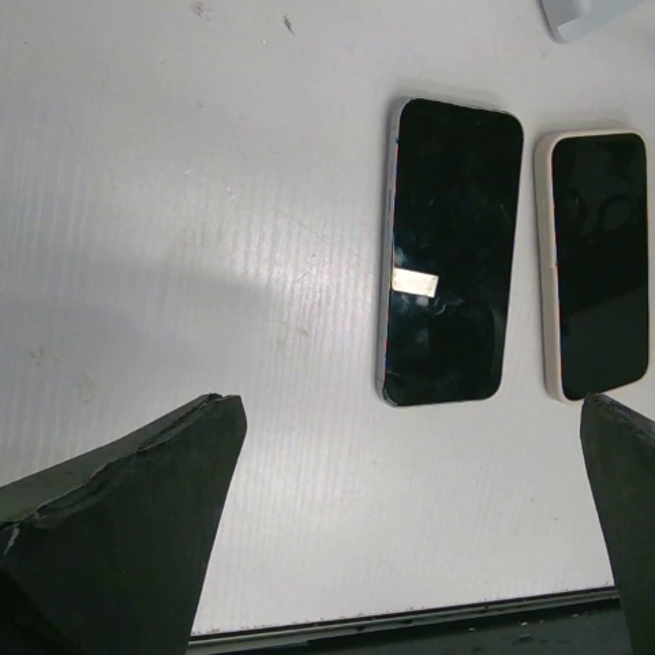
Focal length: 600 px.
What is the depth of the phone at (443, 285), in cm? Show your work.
Physical span: about 14.2 cm
Endpoints: (433, 402), (460, 106)
Apparent span = sqrt((460 - 433)^2 + (402 - 106)^2) = 297 px
Depth = focal length * physical span / apparent span = 600 * 14.2 / 297 = 28.7 cm
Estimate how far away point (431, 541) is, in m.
0.318
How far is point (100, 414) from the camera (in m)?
0.231
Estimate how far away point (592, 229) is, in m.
0.323
